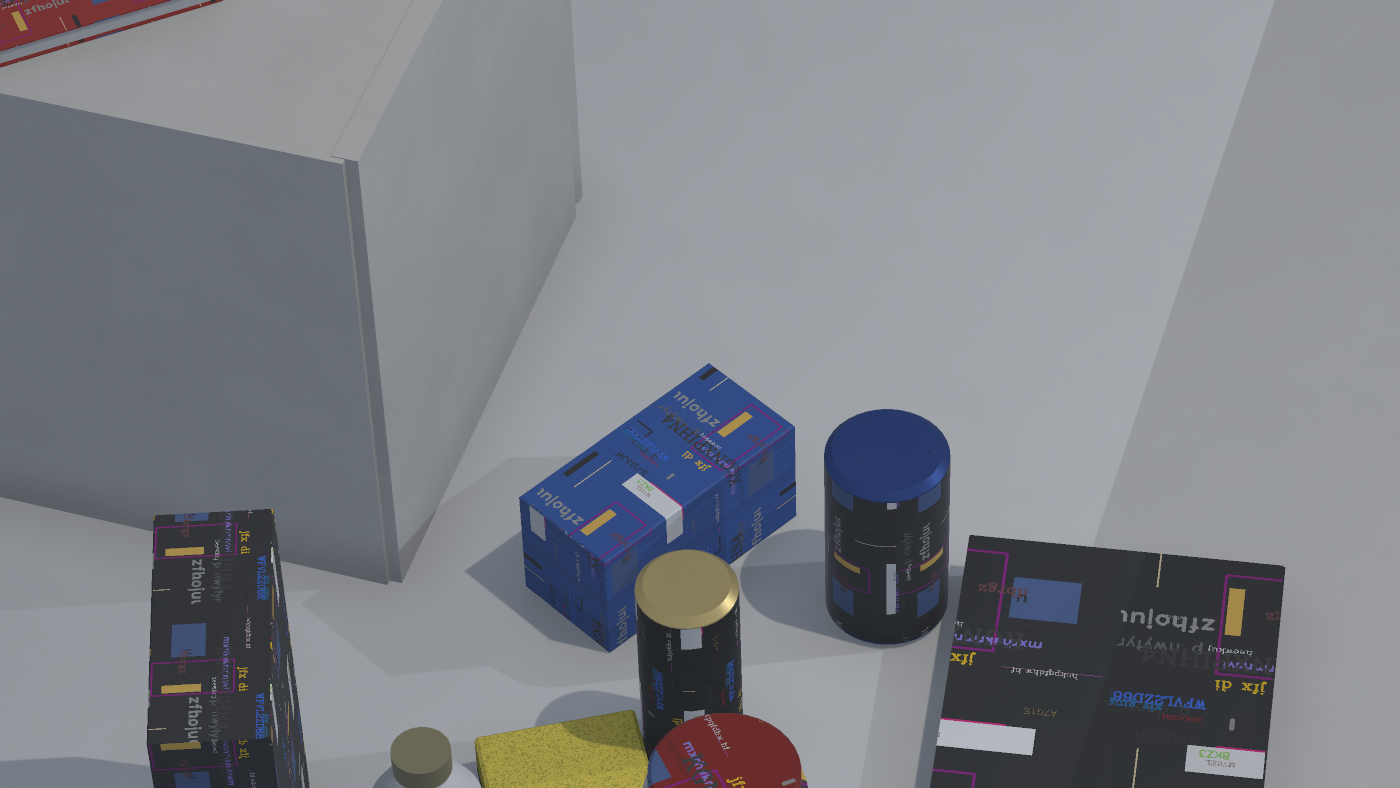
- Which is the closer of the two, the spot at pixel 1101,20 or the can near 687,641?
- The can near 687,641.
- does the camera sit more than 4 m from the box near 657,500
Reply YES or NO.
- NO.
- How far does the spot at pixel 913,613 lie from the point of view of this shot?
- Approximately 2.63 m.
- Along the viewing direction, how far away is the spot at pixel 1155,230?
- Approximately 2.86 m.
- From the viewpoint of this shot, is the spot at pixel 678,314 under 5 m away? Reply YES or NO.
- YES.
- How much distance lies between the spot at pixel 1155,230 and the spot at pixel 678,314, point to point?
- Approximately 0.28 m.
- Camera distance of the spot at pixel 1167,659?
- Approximately 2.60 m.
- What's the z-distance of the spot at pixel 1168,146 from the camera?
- Approximately 2.91 m.
